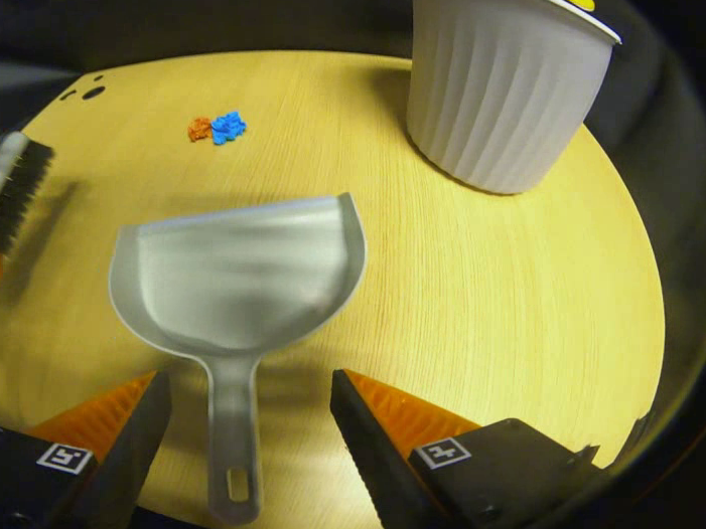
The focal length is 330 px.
greater camera distance (the spot at pixel 357,10, the spot at pixel 6,241):
The spot at pixel 357,10.
relative depth the spot at pixel 190,242 wrt the spot at pixel 79,450:
19.6 cm.
the spot at pixel 447,197 depth value:
31.5 cm.
sensor-to-spot at pixel 47,64 distance:
32.2 cm.
sensor-to-spot at pixel 466,100 distance:
23.8 cm.
